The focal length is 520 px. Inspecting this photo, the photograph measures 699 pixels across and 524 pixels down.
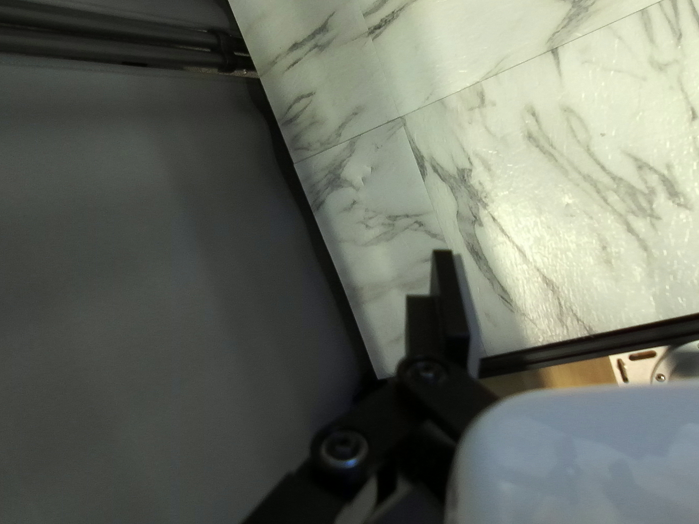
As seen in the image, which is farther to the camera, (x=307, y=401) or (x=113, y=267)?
(x=307, y=401)

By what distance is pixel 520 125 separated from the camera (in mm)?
555

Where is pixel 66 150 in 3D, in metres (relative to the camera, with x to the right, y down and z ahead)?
(-0.236, -0.094, 0.462)

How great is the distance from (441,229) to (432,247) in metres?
0.02

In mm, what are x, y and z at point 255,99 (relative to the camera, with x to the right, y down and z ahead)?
(-119, -207, 685)

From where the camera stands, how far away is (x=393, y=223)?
0.65m

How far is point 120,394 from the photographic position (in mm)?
435

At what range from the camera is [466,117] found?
57.7cm

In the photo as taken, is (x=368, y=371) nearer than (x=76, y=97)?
No

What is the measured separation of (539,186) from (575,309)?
14.6 cm

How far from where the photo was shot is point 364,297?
0.69 metres

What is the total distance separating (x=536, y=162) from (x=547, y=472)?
54.1 centimetres

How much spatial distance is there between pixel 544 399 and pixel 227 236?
53.7 centimetres

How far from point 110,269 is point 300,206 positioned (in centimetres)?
28.6

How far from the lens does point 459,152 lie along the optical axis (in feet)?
1.94

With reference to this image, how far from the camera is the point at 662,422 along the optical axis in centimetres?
6.9

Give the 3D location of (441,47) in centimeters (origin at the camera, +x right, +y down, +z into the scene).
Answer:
(10.0, -23.3, 57.0)

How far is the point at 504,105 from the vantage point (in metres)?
0.56

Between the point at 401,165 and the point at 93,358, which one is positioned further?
the point at 401,165

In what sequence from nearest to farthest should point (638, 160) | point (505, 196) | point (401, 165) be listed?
1. point (638, 160)
2. point (505, 196)
3. point (401, 165)

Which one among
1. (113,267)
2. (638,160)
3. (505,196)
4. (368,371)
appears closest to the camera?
(113,267)

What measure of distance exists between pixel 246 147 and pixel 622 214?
437mm

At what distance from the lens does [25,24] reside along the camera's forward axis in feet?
1.50
